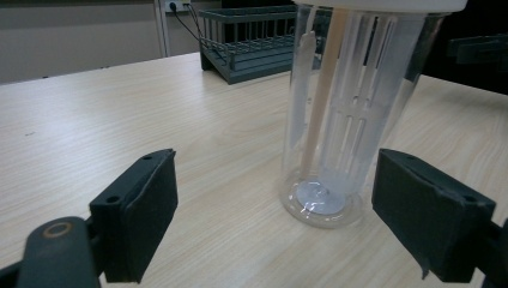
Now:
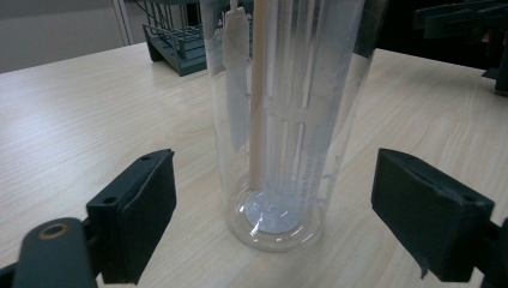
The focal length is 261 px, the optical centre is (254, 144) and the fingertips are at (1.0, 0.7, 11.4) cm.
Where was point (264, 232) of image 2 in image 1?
[313, 212]
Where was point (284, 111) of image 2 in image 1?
[350, 109]
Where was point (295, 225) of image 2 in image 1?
[340, 209]
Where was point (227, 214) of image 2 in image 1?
[282, 196]
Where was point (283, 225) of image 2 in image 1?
[329, 208]
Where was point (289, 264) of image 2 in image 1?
[336, 238]
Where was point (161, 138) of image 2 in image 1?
[216, 136]
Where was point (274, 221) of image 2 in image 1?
[322, 205]
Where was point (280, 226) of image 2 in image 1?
[327, 209]
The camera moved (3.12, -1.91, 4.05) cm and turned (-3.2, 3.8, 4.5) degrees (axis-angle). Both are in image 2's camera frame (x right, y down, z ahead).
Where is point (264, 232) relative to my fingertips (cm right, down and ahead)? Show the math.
In image 1: (313, 212)
Lens distortion: small
With the camera's turn undone = (313, 212) rotated by (3.2, -3.8, -4.5) degrees = (299, 192)
Disparity in y = 192 - 232 = -40 px
Pixels from centre = 192 - 144 = 48 px
Depth = (focal length * move down - pixels from centre * move ahead) / disparity = (261 * (-1.91) - 48 * 4.05) / (-40) = (-498.51 - 194.4) / (-40) = -692.91 / (-40) = 17.3 cm
Right of the camera = (x - centre x) * depth / focal length = (264 - 254) * 17.3 / 261 = 0.7 cm
Down from the camera = (y - centre y) * depth / focal length = (232 - 144) * 17.3 / 261 = 5.8 cm
From the fingertips = (right, down, depth) - fingertips = (0.7, 5.8, 17.3) - (1.0, 0.7, 11.4) = (-0.3, 5.1, 5.9) cm
Between the fingers? no
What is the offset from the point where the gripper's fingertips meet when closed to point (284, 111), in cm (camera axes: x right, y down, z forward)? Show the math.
In image 1: (350, 109)
Lens distortion: small
With the camera's turn undone = (350, 109) rotated by (3.2, -3.8, -4.5) degrees = (328, 88)
Disparity in x = 328 - 284 = 44 px
Pixels from centre = 328 - 254 = 74 px
Depth = (focal length * move right - pixels from centre * move ahead) / disparity = (261 * 3.12 - 74 * 4.05) / 44 = (814.32 - 299.7) / 44 = 514.62 / 44 = 11.7 cm
Right of the camera = (x - centre x) * depth / focal length = (284 - 254) * 11.7 / 261 = 1.3 cm
Down from the camera = (y - centre y) * depth / focal length = (111 - 144) * 11.7 / 261 = -1.5 cm
From the fingertips = (right, down, depth) - fingertips = (1.3, -1.5, 11.7) - (1.0, 0.7, 11.4) = (0.3, -2.2, 0.3) cm
Between the fingers? no
